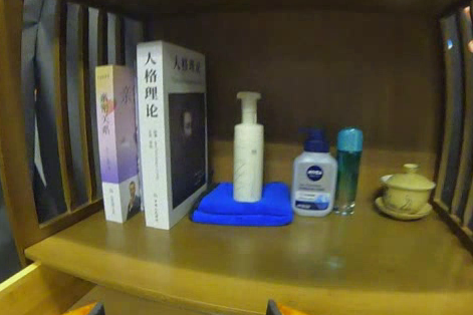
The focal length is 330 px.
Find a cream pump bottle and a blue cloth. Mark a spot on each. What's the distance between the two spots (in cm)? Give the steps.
Cream pump bottle: pixel (250, 133), depth ≈ 46.2 cm
Blue cloth: pixel (219, 209), depth ≈ 43.8 cm
Gap across the image ≈ 12.9 cm
Depth gap = 46.2 - 43.8 = 2.4 cm
Straight-line distance = sqrt(gap across the image^2 + depth gap^2) = sqrt(12.9^2 + 2.4^2) = 13.1 cm
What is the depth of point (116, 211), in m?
0.445
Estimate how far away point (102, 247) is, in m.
0.372
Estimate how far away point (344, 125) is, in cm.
49.7
